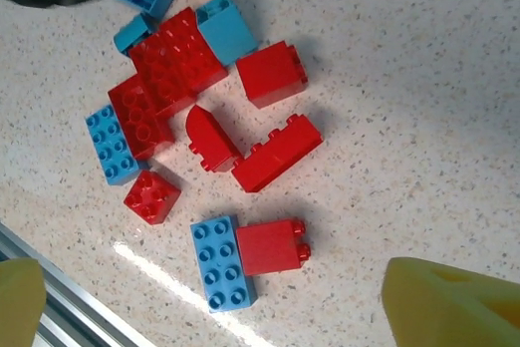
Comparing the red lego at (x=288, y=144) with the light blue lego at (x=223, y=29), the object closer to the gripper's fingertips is the red lego.
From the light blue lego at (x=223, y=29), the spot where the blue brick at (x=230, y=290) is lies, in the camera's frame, 0.004 meters to the right, 0.187 meters down and 0.016 meters back.
